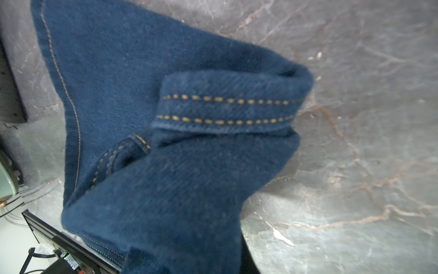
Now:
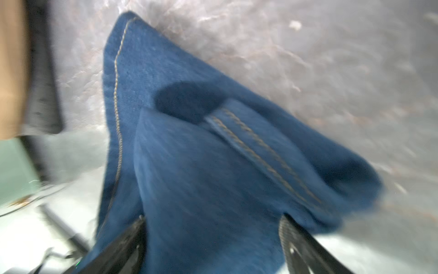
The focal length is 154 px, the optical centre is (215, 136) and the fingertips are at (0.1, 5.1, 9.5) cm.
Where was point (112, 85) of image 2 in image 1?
[50, 55]
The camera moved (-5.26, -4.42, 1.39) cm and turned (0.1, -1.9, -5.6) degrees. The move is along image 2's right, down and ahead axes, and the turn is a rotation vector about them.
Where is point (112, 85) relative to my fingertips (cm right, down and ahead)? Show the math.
Same point in image 1: (50, 55)
Lens distortion: small
With the camera's turn undone = (50, 55) rotated by (-0.1, 1.9, 5.6) degrees = (69, 43)
Shift in x = 69 - 112 = -43 px
Pixels from centre = 69 - 215 = -146 px
Depth = (focal length * move right - pixels from centre * move ahead) / shift = (154 * (-5.26) - (-146) * 1.39) / (-43) = (-810.04 - (-202.94)) / (-43) = -607.1 / (-43) = 14.1 cm
Right of the camera ~ -9.5 cm
Down from the camera ~ -4.4 cm
Offset = (right, down, depth) - fingertips = (-9.5, -4.4, 14.1) - (0.1, 5.1, 9.5) = (-9.6, -9.5, 4.6) cm
If I closed now, would that point be between the fingertips? no
